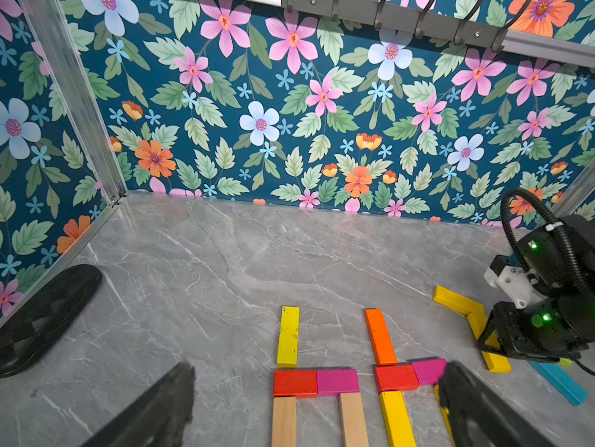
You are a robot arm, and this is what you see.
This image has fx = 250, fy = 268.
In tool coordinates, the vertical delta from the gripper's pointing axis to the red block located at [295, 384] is 9.7 inches down.
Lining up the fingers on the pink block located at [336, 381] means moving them 0.8 inches right and 10.1 inches down.
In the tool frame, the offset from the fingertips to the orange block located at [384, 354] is 3.8 inches right, 10.2 inches down and 8.4 inches forward.
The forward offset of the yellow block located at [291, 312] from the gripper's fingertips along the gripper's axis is 10.2 inches.
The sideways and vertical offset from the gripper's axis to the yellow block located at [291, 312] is 2.1 inches left and 8.7 inches down.
